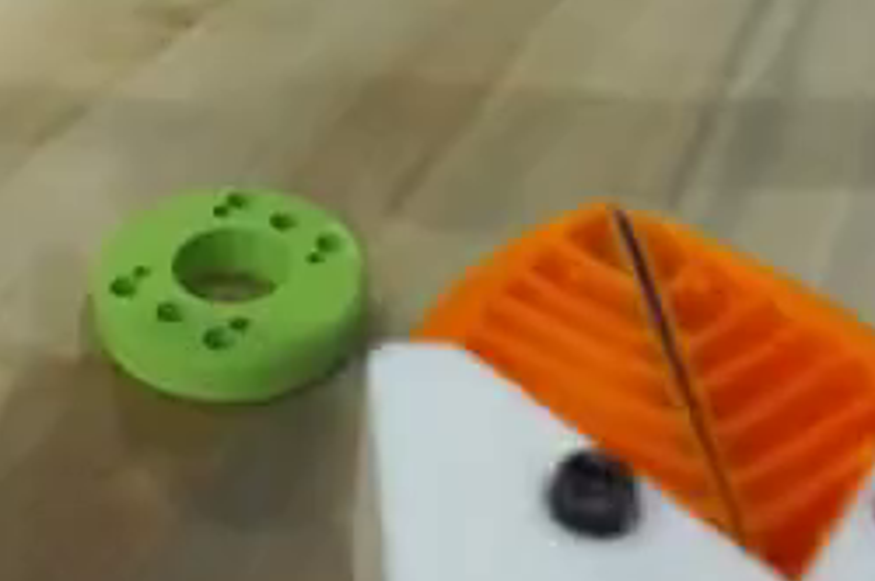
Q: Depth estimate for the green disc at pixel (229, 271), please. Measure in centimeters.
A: about 43.1 centimetres
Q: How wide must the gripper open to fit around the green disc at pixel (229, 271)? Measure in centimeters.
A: about 8.5 centimetres
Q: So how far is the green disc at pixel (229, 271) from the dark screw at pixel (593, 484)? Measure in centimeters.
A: about 32.1 centimetres
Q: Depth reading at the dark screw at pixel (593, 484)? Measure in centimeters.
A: about 11.5 centimetres
